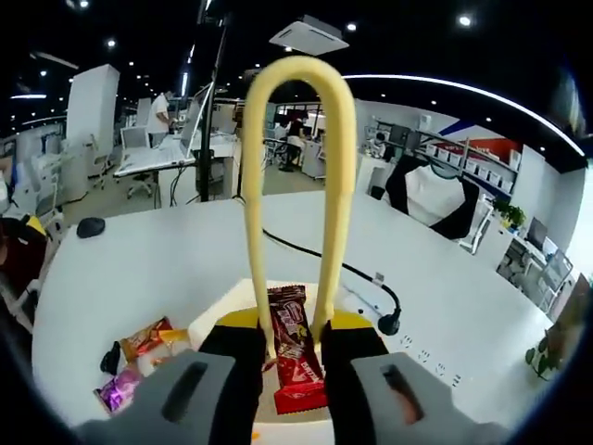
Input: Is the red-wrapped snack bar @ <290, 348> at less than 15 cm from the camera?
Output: Yes.
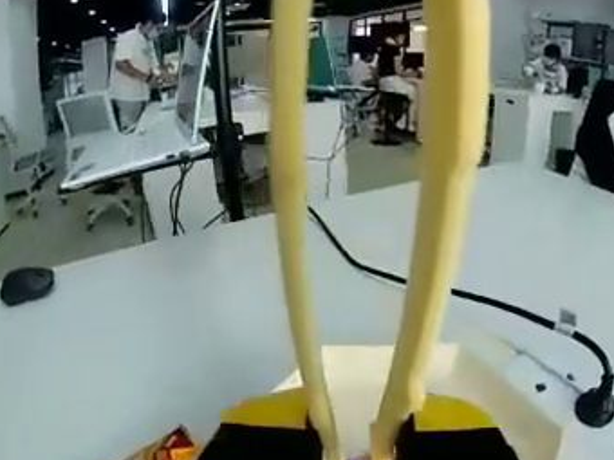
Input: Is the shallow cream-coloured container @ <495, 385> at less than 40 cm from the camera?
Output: Yes.
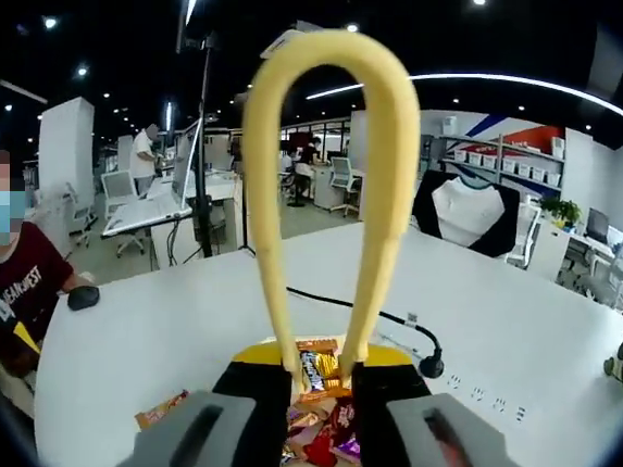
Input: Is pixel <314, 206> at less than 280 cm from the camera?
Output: No.
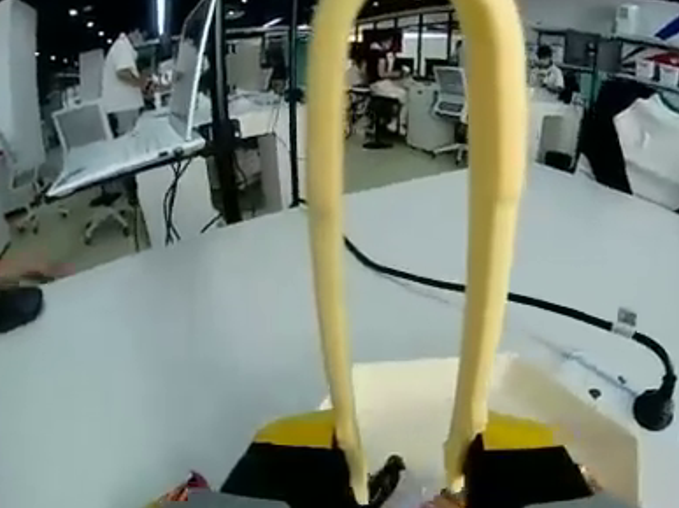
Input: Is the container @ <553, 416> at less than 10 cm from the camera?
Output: No.
